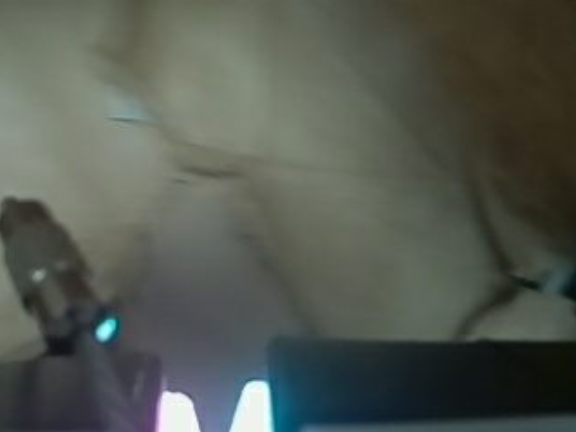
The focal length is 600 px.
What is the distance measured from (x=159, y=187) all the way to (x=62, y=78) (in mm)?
38

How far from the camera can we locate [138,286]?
14.9cm

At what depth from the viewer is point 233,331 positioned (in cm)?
15.9

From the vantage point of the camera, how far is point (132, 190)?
0.153 m

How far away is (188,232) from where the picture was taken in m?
0.158

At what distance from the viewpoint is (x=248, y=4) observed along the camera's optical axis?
0.536 ft

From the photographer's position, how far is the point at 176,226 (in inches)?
6.17

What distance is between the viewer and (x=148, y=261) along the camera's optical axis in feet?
0.501

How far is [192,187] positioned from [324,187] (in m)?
0.039

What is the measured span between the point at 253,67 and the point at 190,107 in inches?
0.84

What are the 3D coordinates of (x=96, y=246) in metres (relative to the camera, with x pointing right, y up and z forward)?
(-0.048, -0.008, 0.147)

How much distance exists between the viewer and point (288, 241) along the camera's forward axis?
0.169 m

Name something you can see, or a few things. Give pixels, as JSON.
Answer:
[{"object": "silver keys", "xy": [49, 270]}]

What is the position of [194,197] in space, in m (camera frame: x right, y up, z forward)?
(-0.025, 0.005, 0.159)
